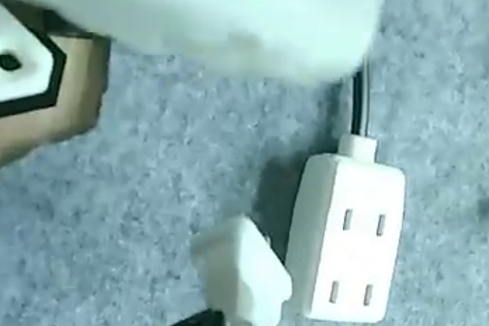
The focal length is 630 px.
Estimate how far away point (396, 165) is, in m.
0.192
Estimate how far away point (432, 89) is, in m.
0.195
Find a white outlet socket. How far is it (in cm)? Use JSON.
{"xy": [344, 236], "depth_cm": 17.9}
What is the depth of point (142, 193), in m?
0.175
